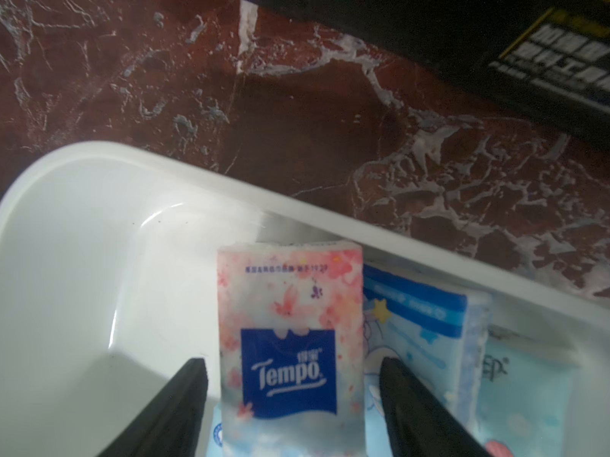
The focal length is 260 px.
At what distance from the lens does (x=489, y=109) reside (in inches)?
5.35

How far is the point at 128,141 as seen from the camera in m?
0.153

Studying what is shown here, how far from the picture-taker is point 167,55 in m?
0.148

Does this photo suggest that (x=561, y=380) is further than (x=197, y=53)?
No

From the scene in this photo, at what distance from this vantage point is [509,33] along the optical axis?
0.090 metres

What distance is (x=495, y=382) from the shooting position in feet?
0.325

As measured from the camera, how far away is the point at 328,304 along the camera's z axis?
8.8 cm

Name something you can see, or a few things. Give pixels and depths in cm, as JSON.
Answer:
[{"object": "pink Tempo tissue packet", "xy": [289, 309], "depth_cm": 8.9}, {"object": "white storage box", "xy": [51, 258], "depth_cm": 11.0}]

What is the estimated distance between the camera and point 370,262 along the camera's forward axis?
0.115 metres

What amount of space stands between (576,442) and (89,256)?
0.213m

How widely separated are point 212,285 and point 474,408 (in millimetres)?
129

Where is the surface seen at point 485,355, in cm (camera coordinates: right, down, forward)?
(6.8, 4.5, 10.2)

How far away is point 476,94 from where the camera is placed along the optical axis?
0.130 meters

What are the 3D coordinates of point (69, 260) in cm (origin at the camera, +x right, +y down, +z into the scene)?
(-11.4, 1.5, 11.8)

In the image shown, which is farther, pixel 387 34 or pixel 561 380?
pixel 387 34

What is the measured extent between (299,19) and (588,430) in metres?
0.202

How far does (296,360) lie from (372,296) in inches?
1.59

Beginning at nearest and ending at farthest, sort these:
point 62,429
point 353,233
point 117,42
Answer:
point 353,233 < point 62,429 < point 117,42
